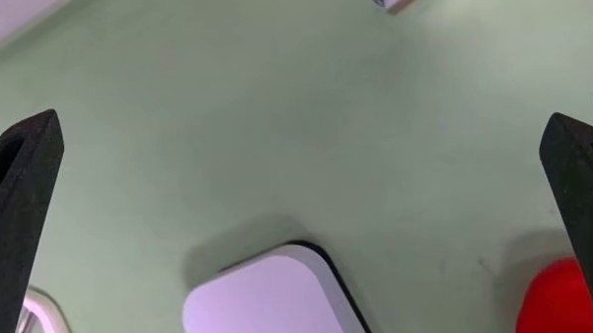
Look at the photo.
The segment joining the surface at (428, 32) and the surface at (535, 118) has a length of 4.4 centimeters.
The segment joining the surface at (365, 84) and the surface at (592, 184) has a length of 12.6 centimeters.
The segment joining the surface at (248, 5) and the surface at (90, 236) has a length of 12.6 centimeters.
By my estimate, the surface at (535, 118) is 21.0 centimeters from the camera.
Of the surface at (248, 5) and the surface at (592, 184), the one farther from the camera is the surface at (248, 5).
The surface at (428, 32) has a depth from the camera of 21.2 centimeters.
Seen from the camera, the surface at (540, 332) lies at a depth of 20.7 centimeters.
Out of the surface at (90, 236) and the surface at (365, 84), closest to the camera is the surface at (365, 84).
